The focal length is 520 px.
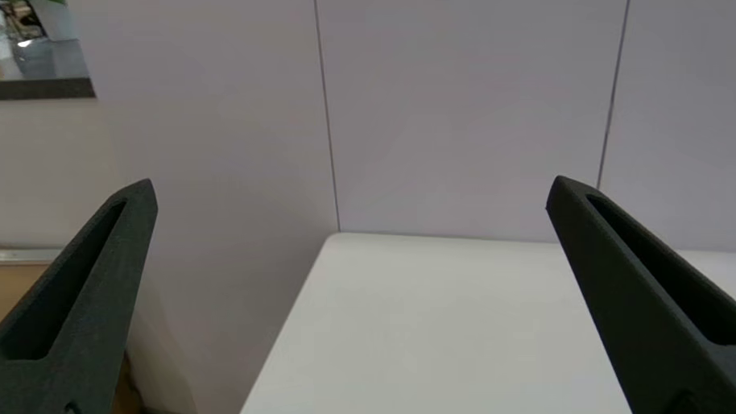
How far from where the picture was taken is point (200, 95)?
2.742 ft

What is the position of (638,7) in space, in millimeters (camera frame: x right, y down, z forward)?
(329, -244, 669)

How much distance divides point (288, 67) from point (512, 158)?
36.2cm

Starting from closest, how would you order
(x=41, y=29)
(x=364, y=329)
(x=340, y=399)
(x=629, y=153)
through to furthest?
(x=340, y=399)
(x=364, y=329)
(x=629, y=153)
(x=41, y=29)

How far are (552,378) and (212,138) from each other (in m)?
0.632

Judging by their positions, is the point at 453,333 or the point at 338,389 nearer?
the point at 338,389

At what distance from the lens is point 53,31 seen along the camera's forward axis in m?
1.335

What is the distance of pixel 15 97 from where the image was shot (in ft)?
3.270

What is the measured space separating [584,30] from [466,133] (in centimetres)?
20.0

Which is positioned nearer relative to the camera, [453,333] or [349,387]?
[349,387]

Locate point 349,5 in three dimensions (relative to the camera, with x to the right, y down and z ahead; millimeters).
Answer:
(-28, -280, 725)

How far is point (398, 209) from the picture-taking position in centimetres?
87.6

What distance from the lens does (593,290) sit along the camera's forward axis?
11.2 cm

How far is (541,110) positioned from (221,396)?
98.2cm

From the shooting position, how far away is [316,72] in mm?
782

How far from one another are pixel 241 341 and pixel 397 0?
77.8 cm

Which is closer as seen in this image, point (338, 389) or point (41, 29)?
point (338, 389)

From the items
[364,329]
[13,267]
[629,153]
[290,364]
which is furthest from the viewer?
[13,267]

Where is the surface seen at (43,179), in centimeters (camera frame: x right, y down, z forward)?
(-71.9, -6.2, 108.7)

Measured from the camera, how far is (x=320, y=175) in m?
0.872

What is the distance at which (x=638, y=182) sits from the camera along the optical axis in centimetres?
77.8

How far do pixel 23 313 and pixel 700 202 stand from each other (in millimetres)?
872

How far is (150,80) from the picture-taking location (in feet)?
2.759
